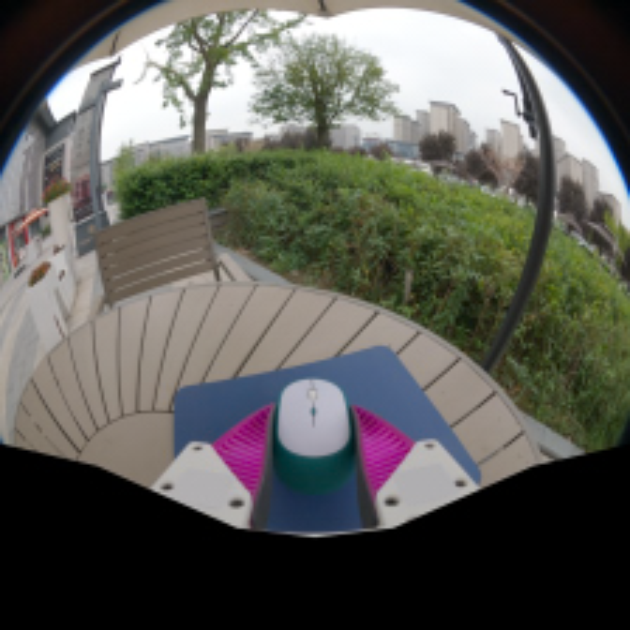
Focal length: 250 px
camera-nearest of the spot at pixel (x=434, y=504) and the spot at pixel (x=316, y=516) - the spot at pixel (x=434, y=504)
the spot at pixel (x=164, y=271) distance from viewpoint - 0.729 m
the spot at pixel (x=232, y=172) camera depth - 2.737 m
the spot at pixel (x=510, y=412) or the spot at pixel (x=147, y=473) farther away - the spot at pixel (x=510, y=412)
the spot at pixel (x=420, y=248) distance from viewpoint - 1.328 m
